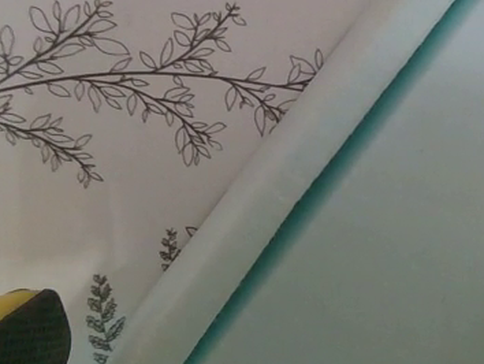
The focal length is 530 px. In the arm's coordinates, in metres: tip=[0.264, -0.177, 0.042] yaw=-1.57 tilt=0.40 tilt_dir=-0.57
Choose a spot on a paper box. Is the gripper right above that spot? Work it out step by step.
Paper box: at (473, 214)
Spot straight below the gripper: (323, 313)
Error right in the picture: about 0.021 m
Error up in the picture: about 0.020 m
Picture right, in the arm's axes = (cos(yaw), sin(yaw)) = (cos(-1.57), sin(-1.57)) = (0.001, -1.000)
Picture up, in the arm's axes = (-sin(yaw), cos(yaw)) = (1.000, 0.001)
Move = error right * picture right + error up * picture up = 0.021 * (0.001, -1.000) + 0.020 * (1.000, 0.001) = (0.020, -0.021) m
New position = tip + move = (0.264, -0.177) + (0.020, -0.021) = (0.284, -0.198) m
Distance to move = sqrt(0.020^2 + (-0.021)^2) = 0.029 m
Lined up (within 0.02 m)? 0.029 >= 0.02, so no
